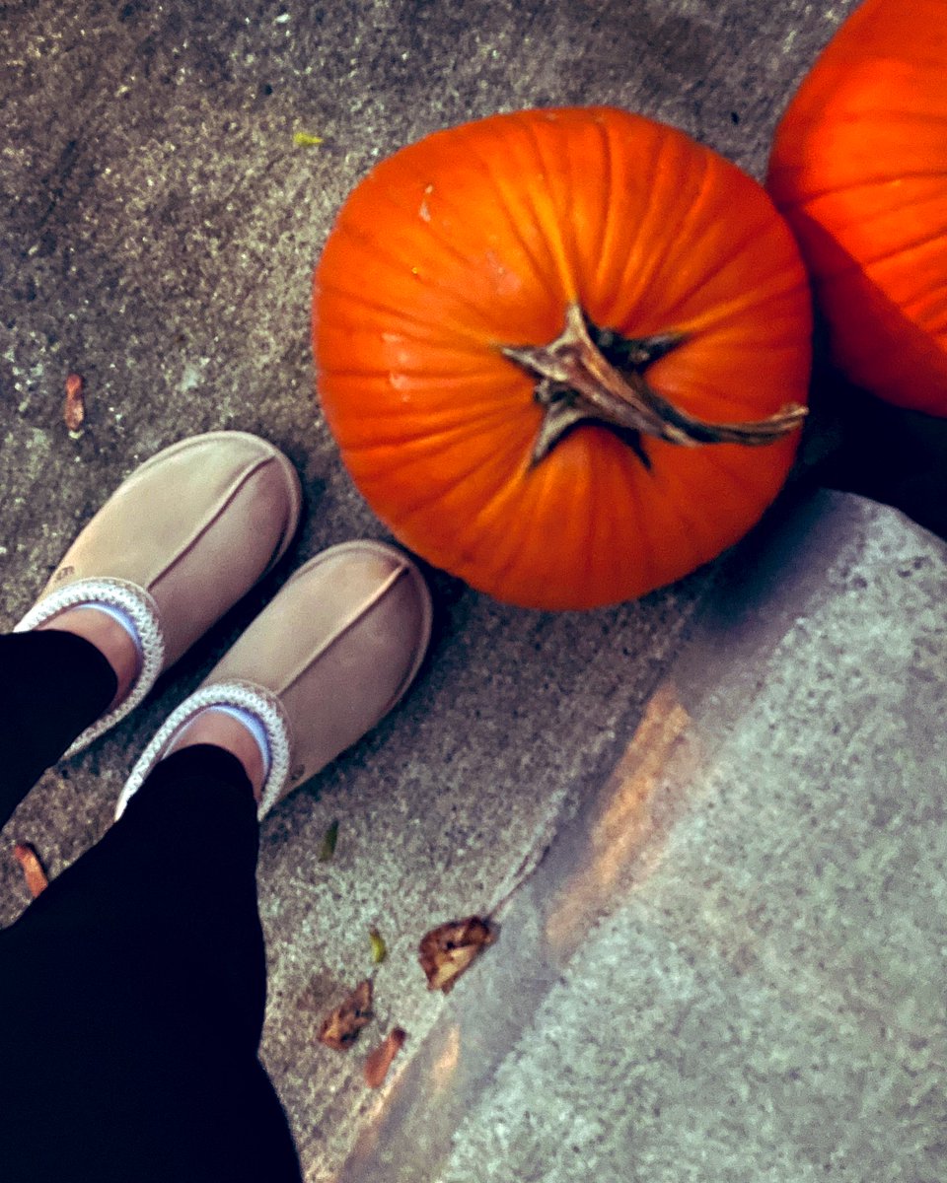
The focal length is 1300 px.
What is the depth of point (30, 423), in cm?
89.3
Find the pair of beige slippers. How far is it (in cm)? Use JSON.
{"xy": [214, 567], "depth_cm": 86.8}
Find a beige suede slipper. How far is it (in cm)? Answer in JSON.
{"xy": [178, 548], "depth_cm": 86.9}
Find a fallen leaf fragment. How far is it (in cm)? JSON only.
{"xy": [452, 950], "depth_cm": 84.6}
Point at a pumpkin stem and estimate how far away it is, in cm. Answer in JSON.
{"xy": [622, 391], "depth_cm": 57.8}
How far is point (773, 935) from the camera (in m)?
0.712
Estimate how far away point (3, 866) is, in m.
0.900
